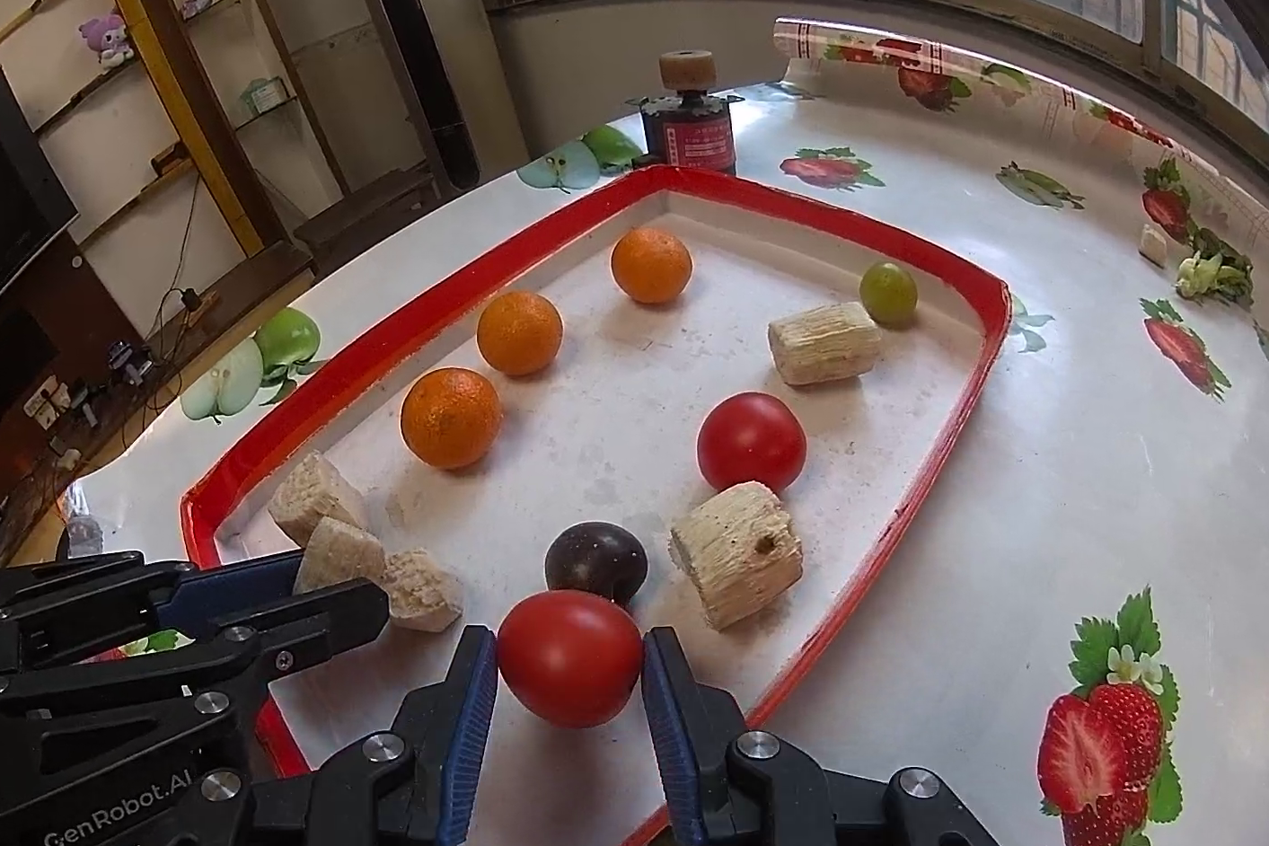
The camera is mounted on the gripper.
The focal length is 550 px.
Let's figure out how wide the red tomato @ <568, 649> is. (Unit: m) The span of the red tomato @ <568, 649> from edge to edge is 0.032 m.
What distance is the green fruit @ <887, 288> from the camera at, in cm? In camera coordinates, the green fruit @ <887, 288> has a depth of 18.3 cm.
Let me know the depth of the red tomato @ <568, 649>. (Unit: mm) The red tomato @ <568, 649> sits 111 mm from the camera.
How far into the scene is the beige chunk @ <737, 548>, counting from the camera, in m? The beige chunk @ <737, 548> sits 0.123 m from the camera.
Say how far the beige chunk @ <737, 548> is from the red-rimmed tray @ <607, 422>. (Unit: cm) The vector from the beige chunk @ <737, 548> to the red-rimmed tray @ <607, 422> has a length of 8.8 cm.
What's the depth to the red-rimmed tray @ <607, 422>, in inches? The red-rimmed tray @ <607, 422> appears at a camera distance of 7.8 in.
